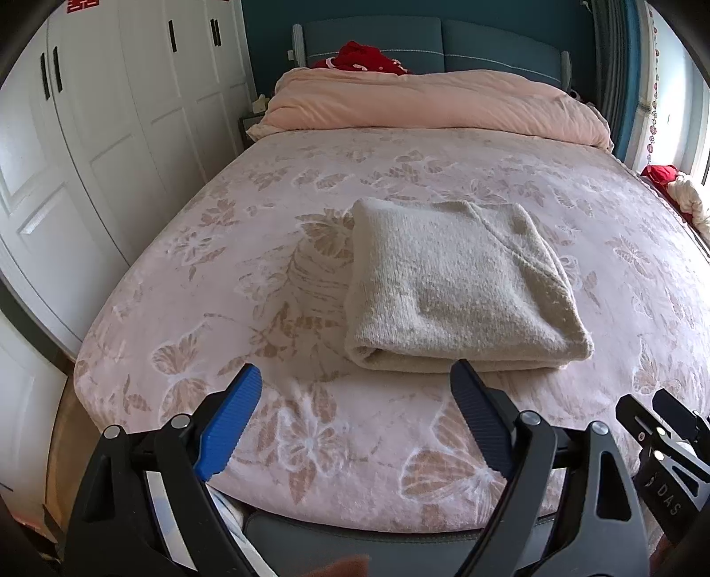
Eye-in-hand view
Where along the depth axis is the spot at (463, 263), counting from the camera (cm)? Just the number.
28.2

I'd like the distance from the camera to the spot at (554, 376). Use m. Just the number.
0.214

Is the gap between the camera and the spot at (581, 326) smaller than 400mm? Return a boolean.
True

